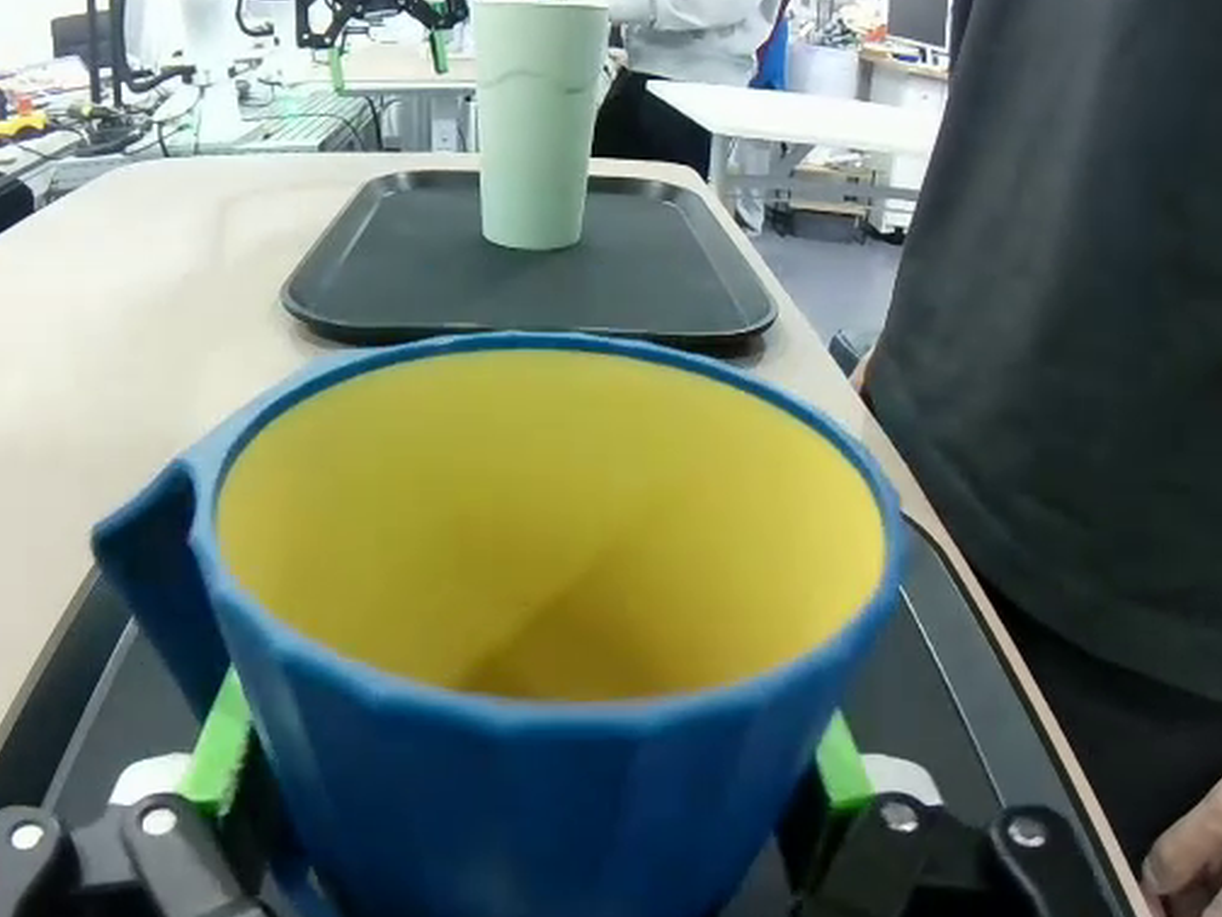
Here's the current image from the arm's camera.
Q1. What is the camera-frame offset (left/right, up/down, forward/back) of the pale green tumbler at (539, 47) relative to the black tray at (403, 265)? In inches, please. Positive means right and down and forward.
A1. [3.3, -5.0, -1.5]

Q2. Is the pale green tumbler narrow enough to be grasped by fingers that can open only to 2 inches? (yes/no)
A2. No

